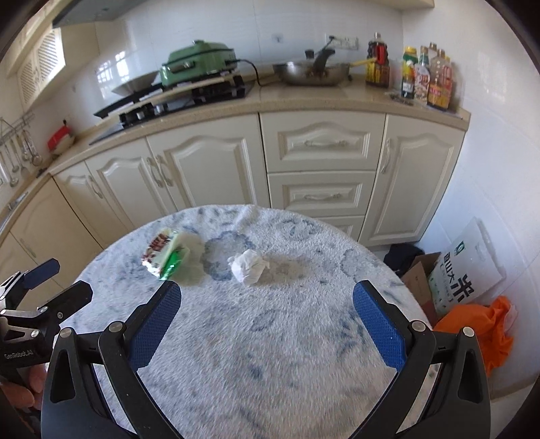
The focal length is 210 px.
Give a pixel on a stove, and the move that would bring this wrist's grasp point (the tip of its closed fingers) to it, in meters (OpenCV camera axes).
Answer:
(183, 98), offset (-0.346, -0.558, 0.594)

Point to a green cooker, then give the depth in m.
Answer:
[197, 62], 0.485 m

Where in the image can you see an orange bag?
(482, 324)

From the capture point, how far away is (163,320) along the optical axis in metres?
0.085

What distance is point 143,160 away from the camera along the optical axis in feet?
2.101

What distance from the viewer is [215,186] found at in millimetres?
721

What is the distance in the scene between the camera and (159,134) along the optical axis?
1.879 ft

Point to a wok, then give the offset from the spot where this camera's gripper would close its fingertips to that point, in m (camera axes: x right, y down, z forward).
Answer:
(312,72), offset (0.156, -0.533, 0.423)

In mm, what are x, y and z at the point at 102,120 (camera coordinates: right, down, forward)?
(-702, -440, 613)

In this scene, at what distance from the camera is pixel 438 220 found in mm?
721

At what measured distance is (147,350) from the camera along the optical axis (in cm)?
6.6

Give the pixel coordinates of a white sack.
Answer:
(469, 270)

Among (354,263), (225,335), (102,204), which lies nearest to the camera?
(225,335)

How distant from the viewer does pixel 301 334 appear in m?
0.177

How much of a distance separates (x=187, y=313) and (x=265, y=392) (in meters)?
0.117

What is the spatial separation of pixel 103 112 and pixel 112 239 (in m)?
0.739

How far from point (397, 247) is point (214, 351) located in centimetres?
104.5

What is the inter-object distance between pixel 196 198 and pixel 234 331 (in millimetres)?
651

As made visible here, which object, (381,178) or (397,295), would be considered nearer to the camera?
(397,295)

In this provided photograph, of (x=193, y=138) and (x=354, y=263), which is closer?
(x=354, y=263)

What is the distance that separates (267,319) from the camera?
0.192m

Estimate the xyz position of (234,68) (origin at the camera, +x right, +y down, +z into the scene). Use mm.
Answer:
(-121, -603, 651)

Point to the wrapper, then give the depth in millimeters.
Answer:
(165,254), 240 millimeters
